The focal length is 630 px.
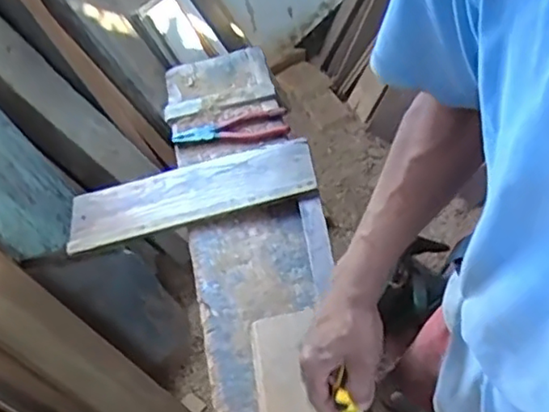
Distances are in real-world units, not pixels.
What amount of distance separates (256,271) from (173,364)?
22.50 inches

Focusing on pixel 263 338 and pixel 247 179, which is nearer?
pixel 263 338

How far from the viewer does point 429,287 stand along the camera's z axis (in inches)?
53.16

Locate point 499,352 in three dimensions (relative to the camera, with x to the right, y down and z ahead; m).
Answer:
(0.153, 0.100, 0.424)

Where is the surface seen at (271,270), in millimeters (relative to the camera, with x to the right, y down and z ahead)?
(-5, 94, 925)

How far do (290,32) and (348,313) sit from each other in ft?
5.24

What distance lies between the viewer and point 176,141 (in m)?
1.12

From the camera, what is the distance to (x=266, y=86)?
3.871 ft

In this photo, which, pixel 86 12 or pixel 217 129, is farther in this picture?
pixel 86 12

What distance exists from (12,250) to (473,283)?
0.83 meters

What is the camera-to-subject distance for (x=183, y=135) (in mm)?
1127

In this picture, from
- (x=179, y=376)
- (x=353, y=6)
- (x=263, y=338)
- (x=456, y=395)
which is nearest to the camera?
(x=456, y=395)

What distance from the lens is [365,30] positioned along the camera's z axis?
1919 millimetres

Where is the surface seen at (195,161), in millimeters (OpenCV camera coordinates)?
(-133, -75, 1078)

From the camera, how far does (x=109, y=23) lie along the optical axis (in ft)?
5.11

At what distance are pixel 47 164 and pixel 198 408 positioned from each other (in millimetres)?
605

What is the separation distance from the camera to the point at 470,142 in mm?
557

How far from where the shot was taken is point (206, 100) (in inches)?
46.09

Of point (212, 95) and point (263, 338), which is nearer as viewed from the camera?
point (263, 338)

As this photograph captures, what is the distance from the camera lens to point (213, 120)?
44.48 inches

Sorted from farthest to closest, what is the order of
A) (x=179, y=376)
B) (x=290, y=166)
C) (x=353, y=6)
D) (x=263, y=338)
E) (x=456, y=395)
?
(x=353, y=6) → (x=179, y=376) → (x=290, y=166) → (x=263, y=338) → (x=456, y=395)

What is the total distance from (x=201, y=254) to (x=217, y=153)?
205 mm

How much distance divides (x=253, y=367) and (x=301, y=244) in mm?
198
